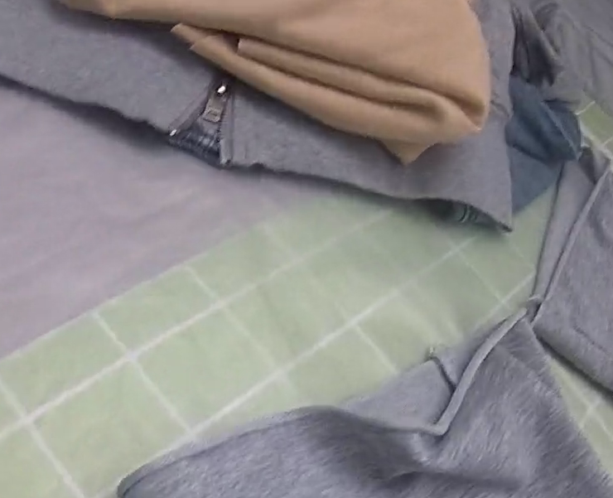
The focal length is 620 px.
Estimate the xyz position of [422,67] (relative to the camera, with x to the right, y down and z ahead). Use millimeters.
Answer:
(61, -94, 304)

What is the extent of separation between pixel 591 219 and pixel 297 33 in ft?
0.84

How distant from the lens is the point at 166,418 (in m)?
0.21

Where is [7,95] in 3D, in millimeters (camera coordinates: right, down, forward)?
(-152, -88, 293)

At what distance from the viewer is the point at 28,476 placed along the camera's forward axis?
18.2 cm

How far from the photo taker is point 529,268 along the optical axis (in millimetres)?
358

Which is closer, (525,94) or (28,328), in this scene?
(28,328)

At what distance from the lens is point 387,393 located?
0.823ft

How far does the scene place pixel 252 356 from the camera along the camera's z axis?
0.804ft

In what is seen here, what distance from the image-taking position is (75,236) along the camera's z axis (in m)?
0.25

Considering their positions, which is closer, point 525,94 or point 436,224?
point 436,224

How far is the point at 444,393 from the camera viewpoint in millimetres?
259

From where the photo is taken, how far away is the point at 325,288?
0.28 meters

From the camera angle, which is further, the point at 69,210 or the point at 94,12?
the point at 94,12

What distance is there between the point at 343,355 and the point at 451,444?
0.06m

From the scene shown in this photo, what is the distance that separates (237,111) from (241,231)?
7.3cm

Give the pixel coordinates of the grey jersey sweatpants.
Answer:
[512, 471]

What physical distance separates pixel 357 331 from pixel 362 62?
0.14 meters
